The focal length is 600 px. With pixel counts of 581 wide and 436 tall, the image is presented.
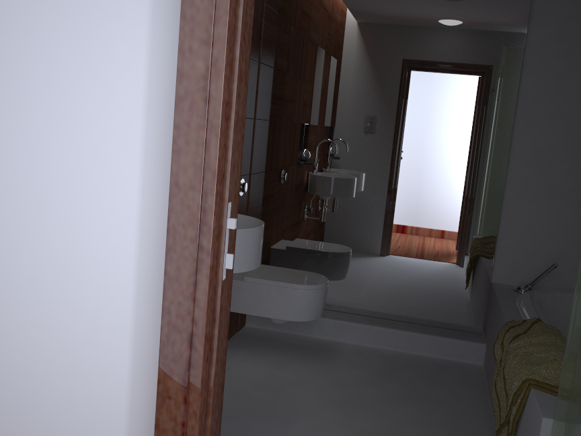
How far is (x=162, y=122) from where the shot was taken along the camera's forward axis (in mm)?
1042

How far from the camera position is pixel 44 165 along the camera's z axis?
3.63 feet

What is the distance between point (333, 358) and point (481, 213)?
120cm

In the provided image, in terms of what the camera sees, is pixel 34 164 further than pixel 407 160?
No

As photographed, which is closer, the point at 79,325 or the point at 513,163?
the point at 79,325

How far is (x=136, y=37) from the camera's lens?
103 centimetres

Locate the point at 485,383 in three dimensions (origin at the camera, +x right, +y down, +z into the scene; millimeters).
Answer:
(1043, 882, 3161)

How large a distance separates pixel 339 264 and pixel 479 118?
3.95 feet

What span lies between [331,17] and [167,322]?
9.42 feet

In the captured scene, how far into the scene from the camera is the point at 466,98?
3394 mm

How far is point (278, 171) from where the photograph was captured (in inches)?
146

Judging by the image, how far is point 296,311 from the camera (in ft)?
10.4

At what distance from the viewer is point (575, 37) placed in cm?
324

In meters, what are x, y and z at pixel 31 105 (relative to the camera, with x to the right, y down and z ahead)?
(-0.47, -0.20, 1.10)

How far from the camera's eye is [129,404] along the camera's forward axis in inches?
44.6

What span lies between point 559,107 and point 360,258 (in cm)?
143

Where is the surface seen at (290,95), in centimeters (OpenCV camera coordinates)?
(0, -75, 363)

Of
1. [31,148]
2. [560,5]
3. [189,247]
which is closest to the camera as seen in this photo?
[189,247]

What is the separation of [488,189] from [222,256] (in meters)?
2.73

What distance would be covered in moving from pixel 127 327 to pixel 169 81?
45 cm

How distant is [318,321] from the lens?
142 inches

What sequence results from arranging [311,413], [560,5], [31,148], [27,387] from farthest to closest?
[560,5] → [311,413] → [27,387] → [31,148]

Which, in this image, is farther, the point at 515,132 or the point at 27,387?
the point at 515,132
